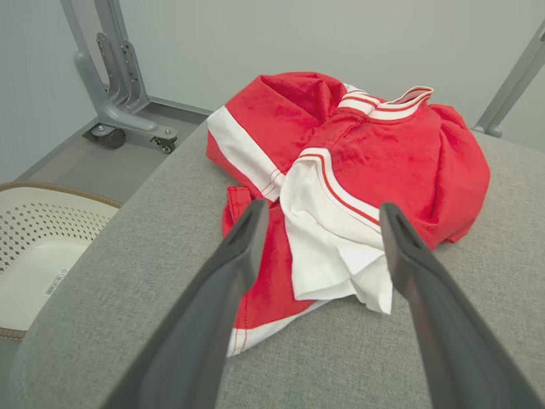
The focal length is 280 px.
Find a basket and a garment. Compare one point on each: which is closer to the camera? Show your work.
Basket: at (21, 256), depth ≈ 51.3 cm
Garment: at (391, 154), depth ≈ 26.4 cm
Comparison: 26.4 < 51.3
Closer: garment
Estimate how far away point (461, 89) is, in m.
0.645
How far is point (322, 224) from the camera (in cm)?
20.9
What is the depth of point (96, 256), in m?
0.219
